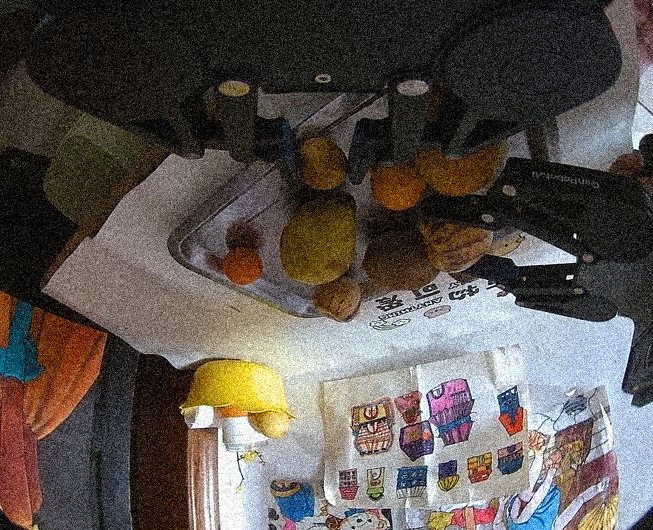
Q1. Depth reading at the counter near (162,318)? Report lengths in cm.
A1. around 36.3 centimetres

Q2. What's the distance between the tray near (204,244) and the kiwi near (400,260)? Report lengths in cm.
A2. around 15.7 centimetres

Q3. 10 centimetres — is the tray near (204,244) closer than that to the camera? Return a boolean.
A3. false

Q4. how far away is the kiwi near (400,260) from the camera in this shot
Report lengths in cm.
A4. around 22.3 centimetres

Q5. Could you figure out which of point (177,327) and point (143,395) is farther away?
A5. point (143,395)

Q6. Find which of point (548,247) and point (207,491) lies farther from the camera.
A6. point (207,491)

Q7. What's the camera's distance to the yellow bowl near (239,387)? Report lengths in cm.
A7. around 43.1 centimetres

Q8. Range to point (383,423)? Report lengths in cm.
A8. around 45.2 centimetres

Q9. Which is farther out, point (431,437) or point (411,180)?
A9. point (431,437)

